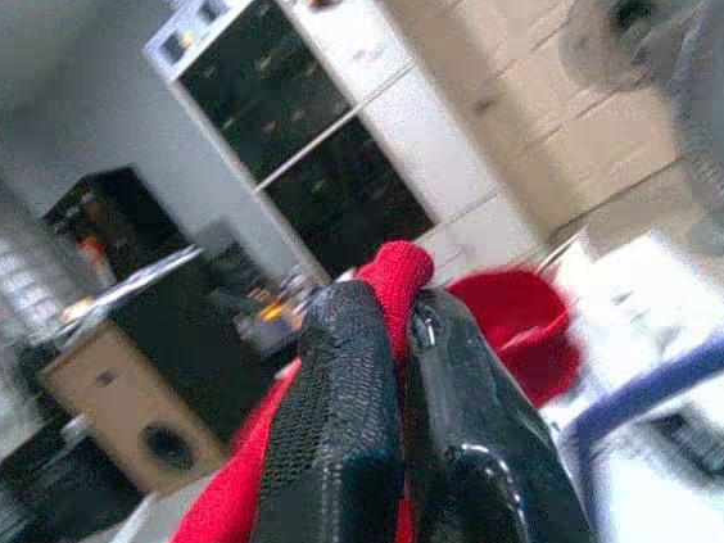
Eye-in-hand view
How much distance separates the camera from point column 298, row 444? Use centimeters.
Maybe 6.0 centimeters.
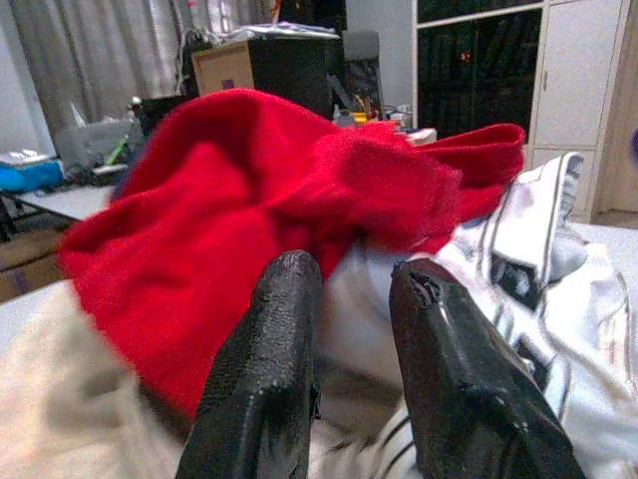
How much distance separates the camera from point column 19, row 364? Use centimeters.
Maybe 29.0 centimeters.
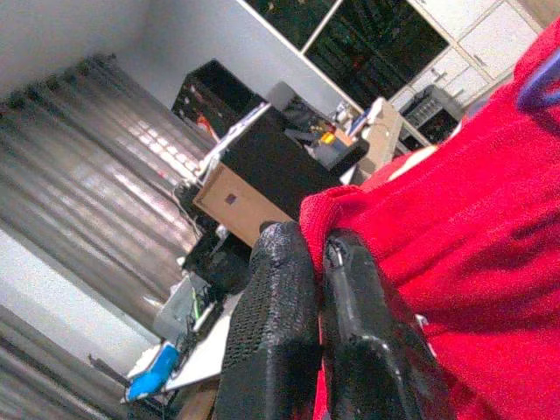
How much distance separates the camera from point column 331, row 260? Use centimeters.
Maybe 7.5 centimeters.
